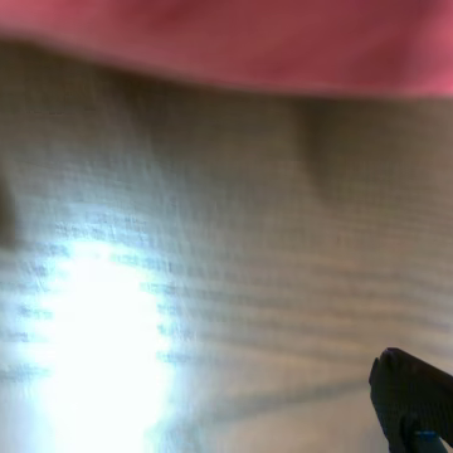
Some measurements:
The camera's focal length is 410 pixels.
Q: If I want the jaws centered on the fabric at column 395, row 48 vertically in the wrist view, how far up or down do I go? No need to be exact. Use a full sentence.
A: To bring the jaws onto the fabric at column 395, row 48 vertically in the wrist view, the gripper should travel 3in up.
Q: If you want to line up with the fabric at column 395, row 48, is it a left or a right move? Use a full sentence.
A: Aligning the TCP with the fabric at column 395, row 48 requires a shift to the right.
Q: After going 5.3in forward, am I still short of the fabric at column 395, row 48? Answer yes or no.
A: No.
